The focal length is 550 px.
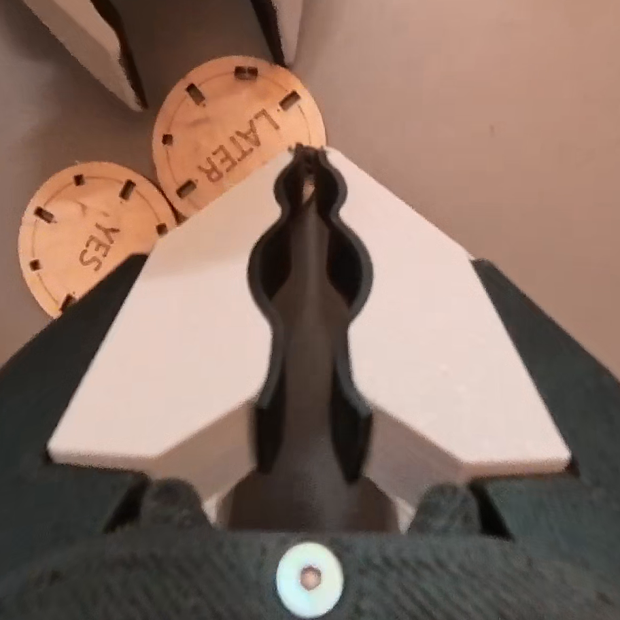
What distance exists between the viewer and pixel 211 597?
5.5 cm

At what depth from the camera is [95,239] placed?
6.59 inches

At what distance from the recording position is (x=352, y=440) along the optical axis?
0.264ft

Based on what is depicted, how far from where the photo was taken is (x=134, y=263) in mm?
94

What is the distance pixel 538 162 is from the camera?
14.7 centimetres

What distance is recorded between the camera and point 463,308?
0.09m

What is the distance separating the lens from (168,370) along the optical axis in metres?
0.08

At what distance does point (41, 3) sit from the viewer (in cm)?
11.2

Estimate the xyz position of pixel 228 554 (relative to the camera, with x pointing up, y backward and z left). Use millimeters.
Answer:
(-22, -58, 8)

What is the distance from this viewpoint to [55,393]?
0.246 feet
